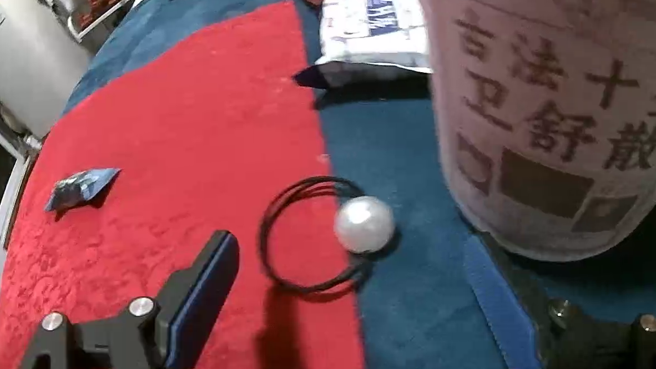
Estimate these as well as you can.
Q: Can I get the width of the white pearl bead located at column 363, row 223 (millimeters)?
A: 26 millimeters
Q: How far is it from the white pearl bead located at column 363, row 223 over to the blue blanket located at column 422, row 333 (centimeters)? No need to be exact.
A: 5 centimeters
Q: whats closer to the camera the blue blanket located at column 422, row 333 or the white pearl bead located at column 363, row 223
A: the blue blanket
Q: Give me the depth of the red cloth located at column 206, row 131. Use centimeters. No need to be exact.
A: 23 centimeters
